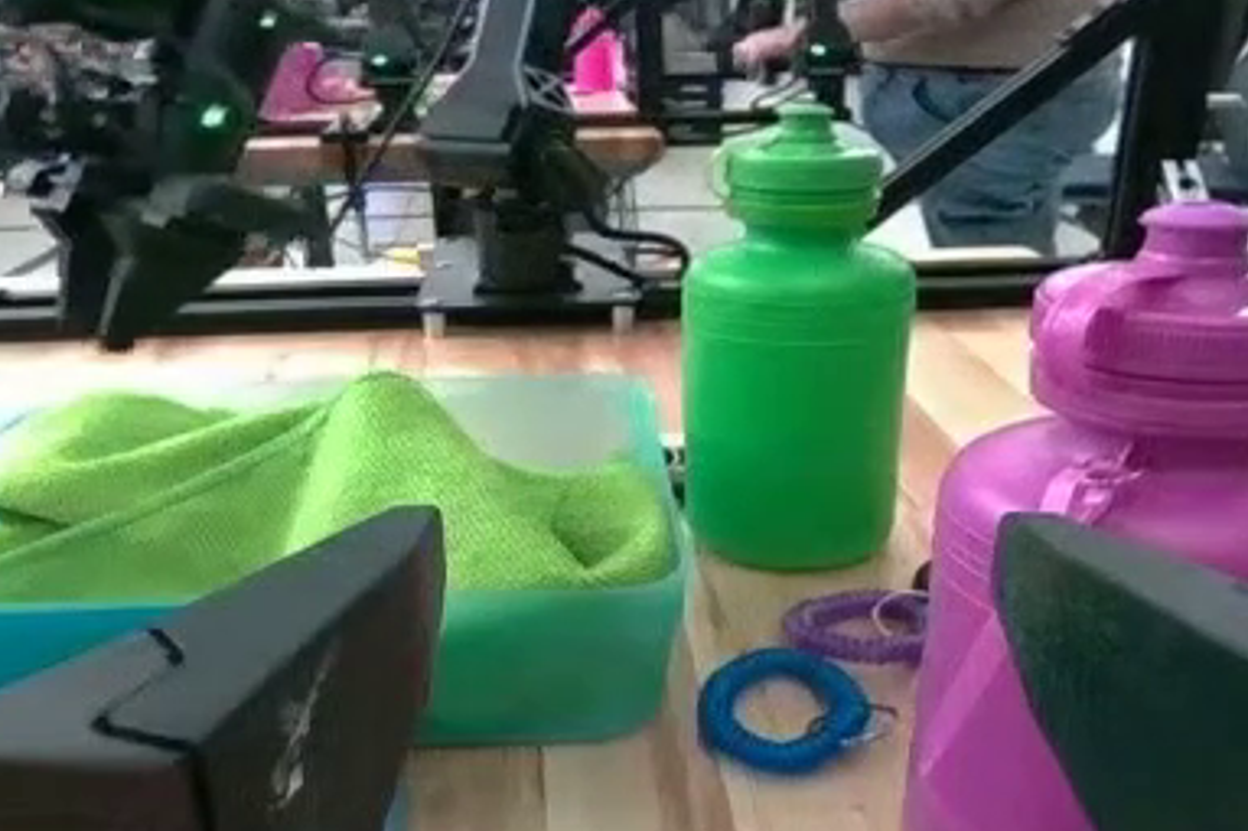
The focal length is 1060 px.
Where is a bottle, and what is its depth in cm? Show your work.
Pixel: (803, 294)
Edge pixels: (799, 105), (799, 568)
Size in pixels = 568 − 105 = 463 px
True size ≈ 18.1 cm
Distance = focal length × true size ÷ size in pixels = 1060 × 18.1 ÷ 463 = 41.4 cm
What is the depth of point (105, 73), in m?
0.481
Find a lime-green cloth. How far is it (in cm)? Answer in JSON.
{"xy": [151, 493], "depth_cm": 38.7}
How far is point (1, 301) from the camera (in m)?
0.718
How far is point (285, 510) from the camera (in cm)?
37.2
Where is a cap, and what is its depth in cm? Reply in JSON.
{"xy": [1184, 340], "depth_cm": 19.8}
